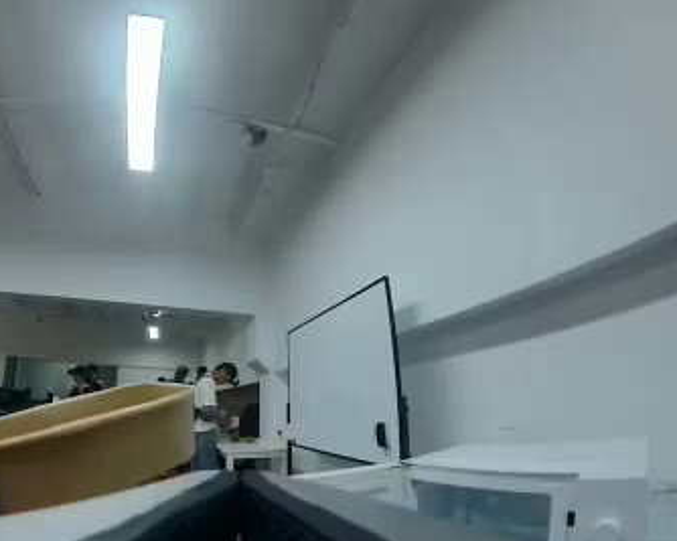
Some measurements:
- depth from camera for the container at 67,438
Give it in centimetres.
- Depth: 9.5 centimetres.
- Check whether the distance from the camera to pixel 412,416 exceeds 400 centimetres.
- no
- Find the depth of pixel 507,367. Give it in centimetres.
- Roughly 125.4 centimetres.
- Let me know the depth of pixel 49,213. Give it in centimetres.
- Roughly 240.3 centimetres from the viewpoint.
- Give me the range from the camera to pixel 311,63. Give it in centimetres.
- The camera is 199.2 centimetres from pixel 311,63.
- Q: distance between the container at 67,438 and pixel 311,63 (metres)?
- roughly 2.424 metres
